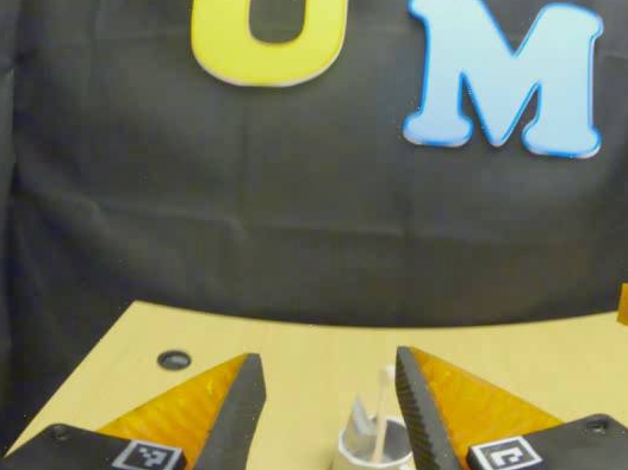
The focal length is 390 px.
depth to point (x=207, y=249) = 774mm
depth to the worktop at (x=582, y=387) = 474mm
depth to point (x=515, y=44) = 538mm
